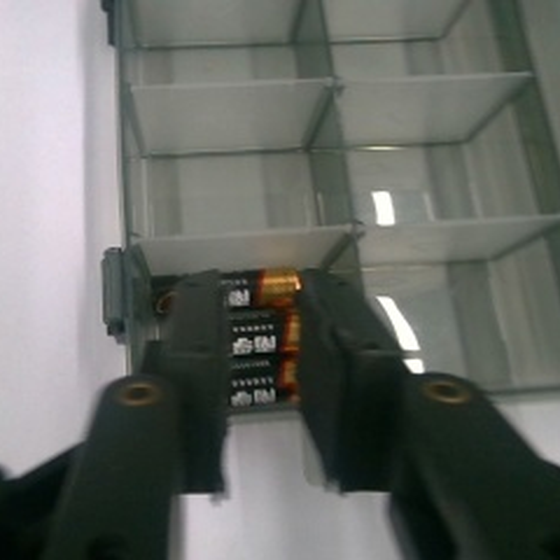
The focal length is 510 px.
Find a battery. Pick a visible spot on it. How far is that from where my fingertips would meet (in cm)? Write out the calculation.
Where the fingertips would meet: pixel (256, 309), depth ≈ 11.2 cm
Battery: pixel (262, 330), depth ≈ 16.5 cm
Ahead = object depth − fingertip depth = 16.5 − 11.2 = 5.3 cm
Right of the fingertips ≈ 0.6 cm
Down from the fingertips ≈ 1.0 cm
Distance = √(ahead² + right² + down²) = √(5.3² + 0.6² + 1.0²) = 5.4 cm
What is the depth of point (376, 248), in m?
0.16
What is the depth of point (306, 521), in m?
0.16
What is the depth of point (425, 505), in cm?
6.2
